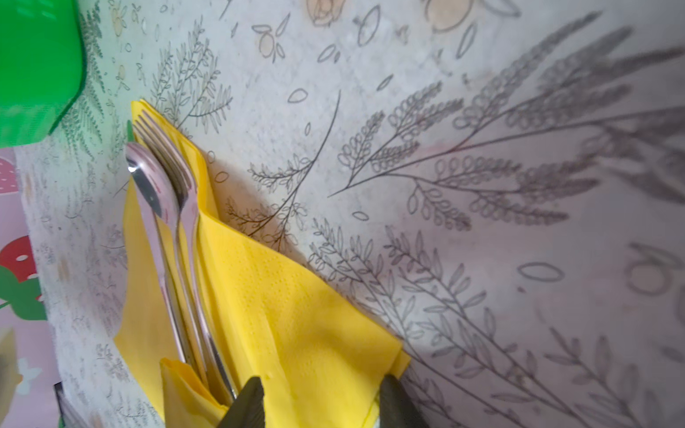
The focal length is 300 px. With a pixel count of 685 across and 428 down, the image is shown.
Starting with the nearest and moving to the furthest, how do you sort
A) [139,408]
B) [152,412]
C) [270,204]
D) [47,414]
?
1. [270,204]
2. [152,412]
3. [139,408]
4. [47,414]

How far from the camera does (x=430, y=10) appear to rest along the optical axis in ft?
0.25

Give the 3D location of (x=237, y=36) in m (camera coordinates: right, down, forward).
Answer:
(-0.042, -0.065, 0.117)

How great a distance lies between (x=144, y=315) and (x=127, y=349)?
0.176ft

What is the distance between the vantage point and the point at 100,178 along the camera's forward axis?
232 millimetres

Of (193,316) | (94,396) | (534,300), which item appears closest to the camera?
(534,300)

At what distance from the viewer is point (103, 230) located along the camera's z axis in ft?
0.81

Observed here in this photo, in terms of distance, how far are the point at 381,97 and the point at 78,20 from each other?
0.26 m

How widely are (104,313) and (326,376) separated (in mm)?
289

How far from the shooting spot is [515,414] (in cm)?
7.5

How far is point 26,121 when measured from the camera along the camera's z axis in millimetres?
239

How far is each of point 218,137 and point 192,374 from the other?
0.387 ft

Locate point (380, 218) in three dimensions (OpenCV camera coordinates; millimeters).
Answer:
(11, 1, 90)

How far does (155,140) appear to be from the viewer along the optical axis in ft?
0.50

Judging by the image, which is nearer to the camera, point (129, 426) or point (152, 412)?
point (152, 412)

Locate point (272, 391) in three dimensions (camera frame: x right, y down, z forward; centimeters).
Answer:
(-3.0, 7.0, 12.1)

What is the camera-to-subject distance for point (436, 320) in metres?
0.08

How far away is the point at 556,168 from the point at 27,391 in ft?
2.79

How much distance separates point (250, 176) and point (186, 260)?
70 mm

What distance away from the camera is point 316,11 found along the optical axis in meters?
0.10

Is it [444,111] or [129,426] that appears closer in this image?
[444,111]

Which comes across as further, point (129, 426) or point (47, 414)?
point (47, 414)

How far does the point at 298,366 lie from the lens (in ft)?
0.37
